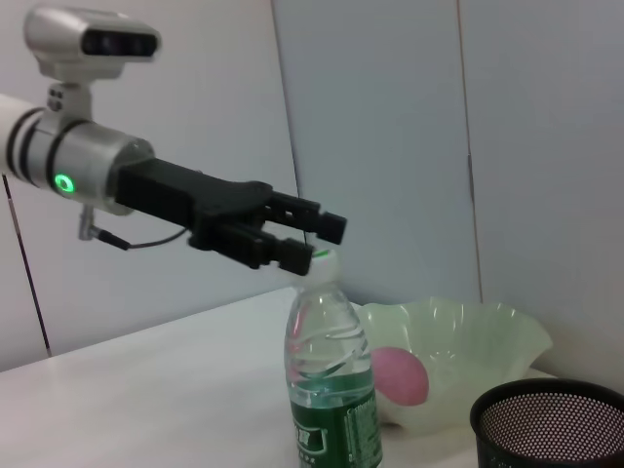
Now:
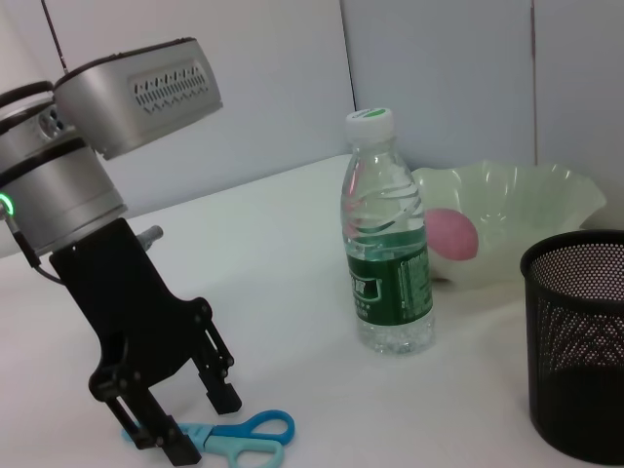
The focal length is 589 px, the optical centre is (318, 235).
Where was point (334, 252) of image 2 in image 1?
[276, 393]
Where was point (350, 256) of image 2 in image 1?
[293, 403]
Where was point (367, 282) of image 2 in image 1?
[311, 432]
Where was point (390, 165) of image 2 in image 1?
[335, 304]
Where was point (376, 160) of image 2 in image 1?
[321, 300]
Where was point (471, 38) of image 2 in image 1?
[414, 180]
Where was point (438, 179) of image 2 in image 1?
[386, 315]
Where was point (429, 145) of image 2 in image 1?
[378, 279]
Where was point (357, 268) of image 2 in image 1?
[301, 417]
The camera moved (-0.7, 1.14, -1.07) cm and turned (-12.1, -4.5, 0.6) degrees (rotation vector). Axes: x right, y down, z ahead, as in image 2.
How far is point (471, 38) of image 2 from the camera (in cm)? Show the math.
In image 1: (414, 180)
Lens distortion: small
Without the rotation = (414, 180) rotated by (12.1, 4.5, -0.6) degrees = (466, 47)
Shift in y = 47 - 38 = 9 px, too small to triangulate
Depth by eye ≈ 65.2 cm
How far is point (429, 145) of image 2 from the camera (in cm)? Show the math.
In image 1: (378, 279)
Lens distortion: small
Without the rotation = (378, 279) rotated by (12.1, 4.5, -0.6) degrees = (426, 153)
Shift in y = 153 - 145 = 8 px, too small to triangulate
Depth by eye ≈ 79.8 cm
